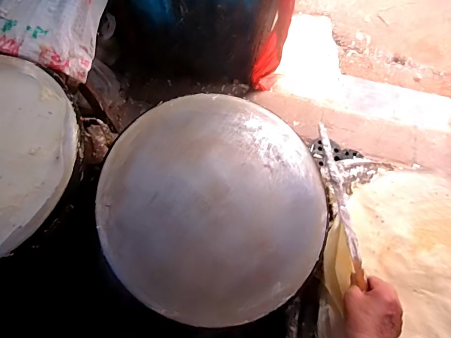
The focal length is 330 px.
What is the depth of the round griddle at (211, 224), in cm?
55.0
